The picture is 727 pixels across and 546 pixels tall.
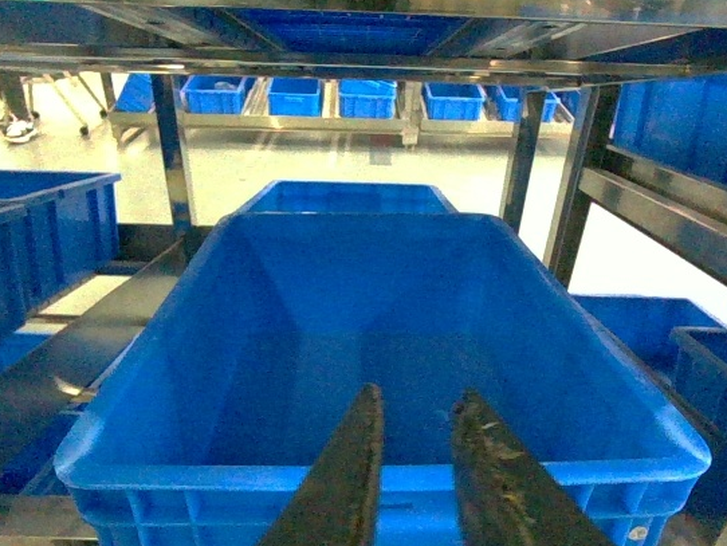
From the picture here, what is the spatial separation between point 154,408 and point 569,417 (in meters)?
0.30

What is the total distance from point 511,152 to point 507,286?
538 mm

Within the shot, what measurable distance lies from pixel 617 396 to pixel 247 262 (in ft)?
1.41

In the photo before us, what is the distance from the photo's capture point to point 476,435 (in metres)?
0.09

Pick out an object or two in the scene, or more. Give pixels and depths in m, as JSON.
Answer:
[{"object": "blue crate", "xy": [380, 357], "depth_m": 0.652}]

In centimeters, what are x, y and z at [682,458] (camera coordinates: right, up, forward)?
(15.4, -9.0, 25.8)

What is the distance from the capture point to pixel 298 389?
592 millimetres

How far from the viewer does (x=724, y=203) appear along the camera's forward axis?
671 millimetres

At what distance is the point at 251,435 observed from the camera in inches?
20.50

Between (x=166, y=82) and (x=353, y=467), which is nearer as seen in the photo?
(x=353, y=467)

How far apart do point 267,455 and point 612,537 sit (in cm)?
31.9

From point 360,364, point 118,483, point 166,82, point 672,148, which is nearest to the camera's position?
point 118,483

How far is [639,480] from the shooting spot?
244 millimetres

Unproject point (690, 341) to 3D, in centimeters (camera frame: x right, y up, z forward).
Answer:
(46.5, -9.8, 76.5)

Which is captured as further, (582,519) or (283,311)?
(283,311)

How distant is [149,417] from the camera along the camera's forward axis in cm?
34.5

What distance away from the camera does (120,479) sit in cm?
23.5

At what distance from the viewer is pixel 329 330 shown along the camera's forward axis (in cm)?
69.5
